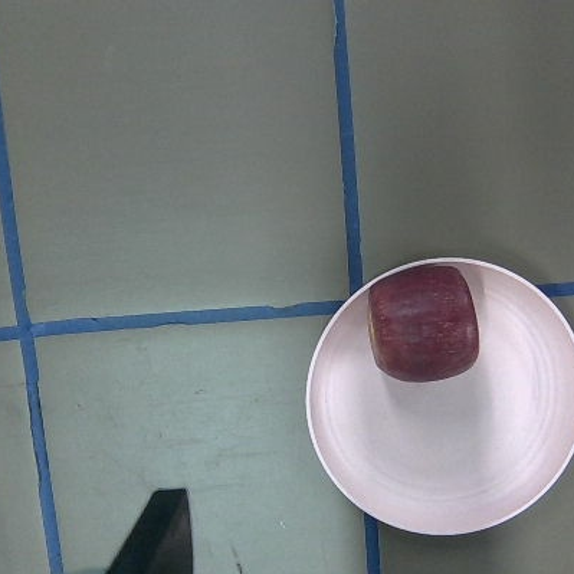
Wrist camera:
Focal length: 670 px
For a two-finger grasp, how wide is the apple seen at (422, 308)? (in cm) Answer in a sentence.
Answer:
The width across the apple seen at (422, 308) works out to 6.6 cm.
